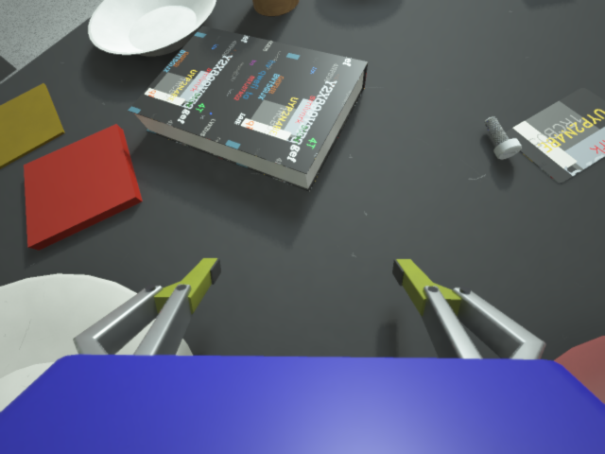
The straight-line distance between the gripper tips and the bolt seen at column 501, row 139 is 17.4 cm.
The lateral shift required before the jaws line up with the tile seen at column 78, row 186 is 19.4 cm to the left.
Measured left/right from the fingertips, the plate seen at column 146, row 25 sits 19.1 cm to the left.
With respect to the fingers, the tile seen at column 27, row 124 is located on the left.
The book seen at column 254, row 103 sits 14.2 cm from the gripper's fingertips.
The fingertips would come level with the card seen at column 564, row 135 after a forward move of 7.3 cm.
